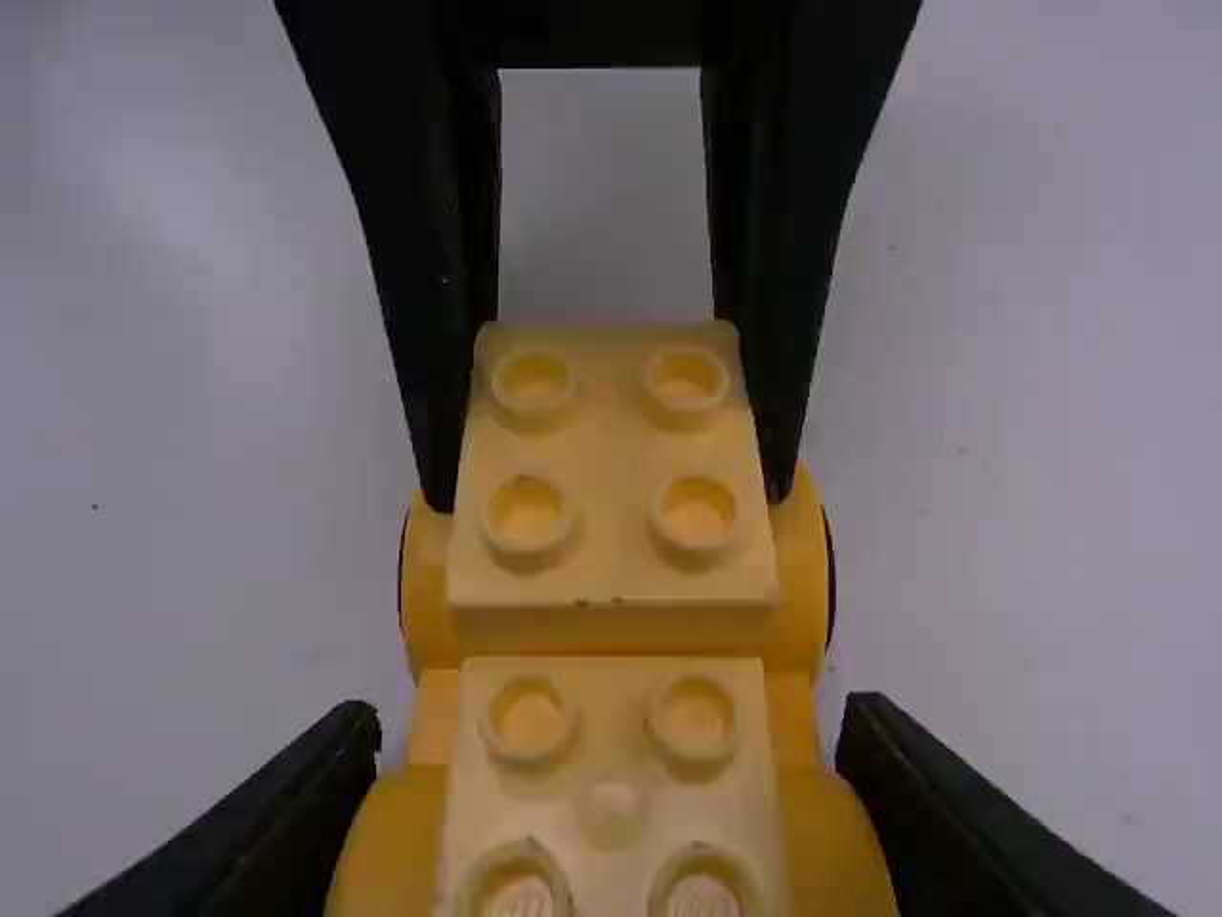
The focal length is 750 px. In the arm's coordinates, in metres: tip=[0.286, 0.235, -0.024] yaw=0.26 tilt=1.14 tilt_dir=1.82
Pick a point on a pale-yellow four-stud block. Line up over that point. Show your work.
Pale-yellow four-stud block: pixel (608, 545)
Going straight down, the gripper lands at: (619, 742)
Error right in the picture: about -0.001 m
Error up in the picture: about 0.011 m
Picture right, in the arm's axes = (cos(yaw), sin(yaw)) = (cos(0.26), sin(0.26)) = (0.966, 0.257)
Picture up, in the arm's axes = (-sin(yaw), cos(yaw)) = (-0.257, 0.966)
Move = error right * picture right + error up * picture up = -0.001 * (0.966, 0.257) + 0.011 * (-0.257, 0.966) = (-0.004, 0.010) m
New position = tip + move = (0.286, 0.235) + (-0.004, 0.010) = (0.282, 0.245) m
Length of the move = sqrt((-0.004)^2 + 0.010^2) = 0.011 m
Already lined up (within 0.02 m)? 0.011 < 0.02, so yes
